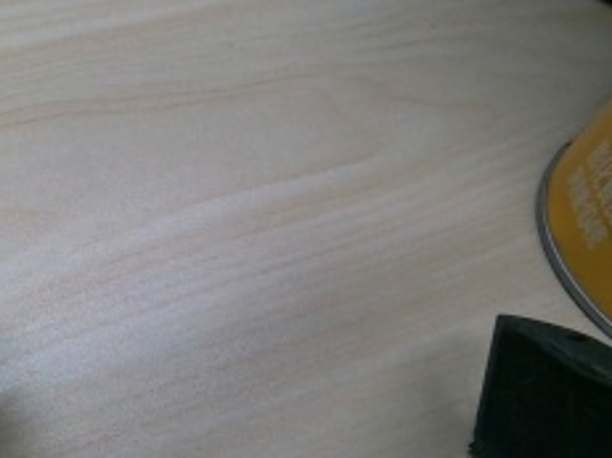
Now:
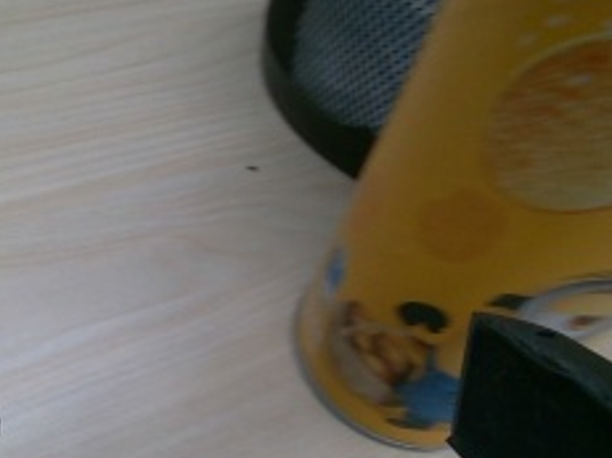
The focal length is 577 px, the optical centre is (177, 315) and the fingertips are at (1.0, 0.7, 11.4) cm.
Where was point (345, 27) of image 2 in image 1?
out of view
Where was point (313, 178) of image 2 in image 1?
[549, 3]
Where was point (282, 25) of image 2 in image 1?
out of view
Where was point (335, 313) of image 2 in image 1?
out of view
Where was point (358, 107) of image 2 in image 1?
out of view
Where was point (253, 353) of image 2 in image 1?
[479, 244]
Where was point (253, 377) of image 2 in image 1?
[480, 280]
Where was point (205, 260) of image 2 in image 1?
[395, 112]
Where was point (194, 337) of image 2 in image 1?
[389, 217]
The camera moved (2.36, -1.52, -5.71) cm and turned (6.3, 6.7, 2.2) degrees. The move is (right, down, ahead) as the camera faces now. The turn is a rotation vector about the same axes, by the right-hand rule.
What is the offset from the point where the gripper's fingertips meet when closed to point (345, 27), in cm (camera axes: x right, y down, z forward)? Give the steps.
In image 1: out of view, so can't triangulate
Estimated depth ≈ 20.8 cm
Right of the camera = (x - centre x) · depth / focal length = (345 - 177) · 20.8 / 577 = 6.1 cm
Down from the camera = (y - centre y) · depth / focal length = (27 - 315) · 20.8 / 577 = -10.4 cm
From the fingertips = (right, down, depth) - fingertips = (6.1, -10.4, 20.8) - (1.0, 0.7, 11.4) = (5.1, -11.1, 9.4) cm
Between the fingers? no
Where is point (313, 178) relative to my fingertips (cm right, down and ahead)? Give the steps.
In image 1: (549, 3)
Lens distortion: small
Without the rotation = (549, 3) rotated by (-6.3, -6.7, -2.2) degrees = (435, 86)
Disparity in x = 435 - 313 = 122 px
Pixels from centre = 435 - 177 = 258 px
Depth = (focal length · move right - pixels from centre · move ahead) / disparity = (577 · 2.36 - 258 · (-5.71)) / 122 = (1361.72 - (-1473.18)) / 122 = 2834.9 / 122 = 23.2 cm
Right of the camera = (x - centre x) · depth / focal length = (313 - 177) · 23.2 / 577 = 5.5 cm
Down from the camera = (y - centre y) · depth / focal length = (178 - 315) · 23.2 / 577 = -5.5 cm
From the fingertips = (right, down, depth) - fingertips = (5.5, -5.5, 23.2) - (1.0, 0.7, 11.4) = (4.5, -6.2, 11.8) cm
Between the fingers? no
